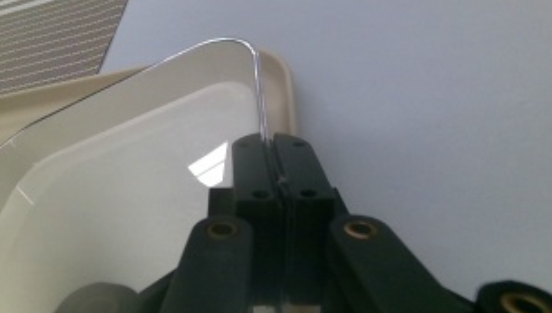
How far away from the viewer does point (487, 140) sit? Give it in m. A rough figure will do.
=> Around 0.16 m.
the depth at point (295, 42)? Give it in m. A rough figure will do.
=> 0.22 m.
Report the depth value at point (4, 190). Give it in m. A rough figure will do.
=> Point (4, 190) sits about 0.19 m away.
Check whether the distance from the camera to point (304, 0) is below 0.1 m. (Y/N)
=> N
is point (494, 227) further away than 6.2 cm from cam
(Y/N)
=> Y
